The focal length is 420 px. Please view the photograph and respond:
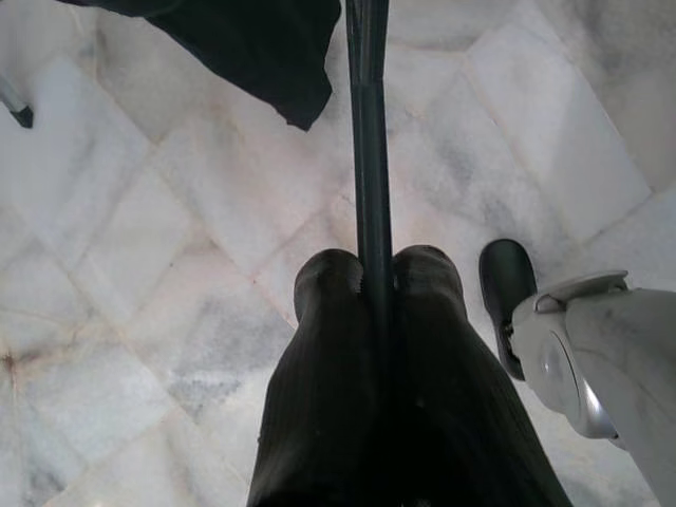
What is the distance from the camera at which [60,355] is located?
2.464 feet

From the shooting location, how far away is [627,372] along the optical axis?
20.1 cm

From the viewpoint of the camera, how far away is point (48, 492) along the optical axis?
0.780m

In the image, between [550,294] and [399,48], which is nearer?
[550,294]

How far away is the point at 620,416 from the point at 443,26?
0.542m

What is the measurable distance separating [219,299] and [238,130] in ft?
0.873

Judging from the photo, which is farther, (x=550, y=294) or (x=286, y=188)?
(x=286, y=188)

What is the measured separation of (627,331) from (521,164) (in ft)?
1.346

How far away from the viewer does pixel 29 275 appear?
757 millimetres

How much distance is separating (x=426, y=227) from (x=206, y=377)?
42.3cm

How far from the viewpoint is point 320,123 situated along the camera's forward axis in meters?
0.621

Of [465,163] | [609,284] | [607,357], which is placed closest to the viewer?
[607,357]

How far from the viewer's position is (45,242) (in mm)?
743

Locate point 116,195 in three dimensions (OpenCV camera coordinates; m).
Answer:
(-0.371, -0.102, 0.703)

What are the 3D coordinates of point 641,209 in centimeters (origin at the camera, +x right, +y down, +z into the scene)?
(39.1, -6.2, 54.6)

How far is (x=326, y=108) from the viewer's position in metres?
0.620

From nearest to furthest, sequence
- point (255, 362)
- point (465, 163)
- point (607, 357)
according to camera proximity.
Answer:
point (607, 357) < point (465, 163) < point (255, 362)

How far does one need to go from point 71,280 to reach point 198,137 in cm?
34.3

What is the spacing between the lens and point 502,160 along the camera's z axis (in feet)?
1.895

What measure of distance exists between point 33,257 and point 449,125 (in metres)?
0.742

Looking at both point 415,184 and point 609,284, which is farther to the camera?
point 415,184

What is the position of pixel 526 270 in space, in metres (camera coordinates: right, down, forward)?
(0.245, 0.018, 0.557)

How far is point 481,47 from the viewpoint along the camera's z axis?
1.872 feet
